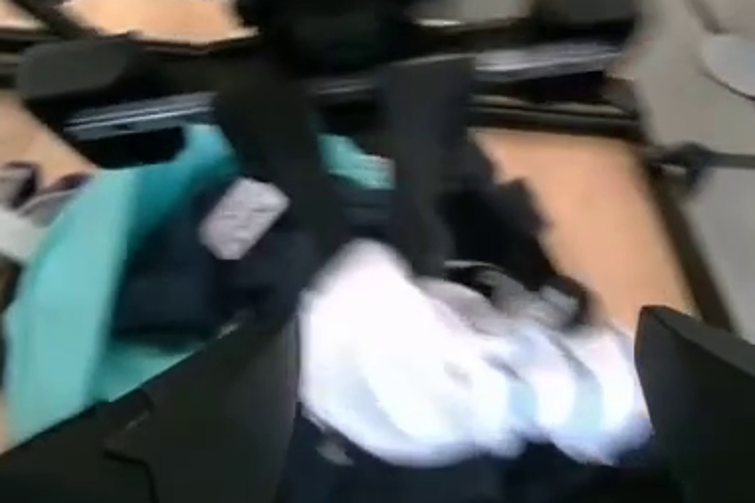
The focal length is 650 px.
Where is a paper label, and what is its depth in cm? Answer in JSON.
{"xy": [246, 212], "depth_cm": 39.4}
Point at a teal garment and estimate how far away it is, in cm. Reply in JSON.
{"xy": [70, 371], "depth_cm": 36.1}
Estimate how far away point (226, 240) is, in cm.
38.6
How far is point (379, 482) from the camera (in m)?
0.338
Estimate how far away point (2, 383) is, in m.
0.416
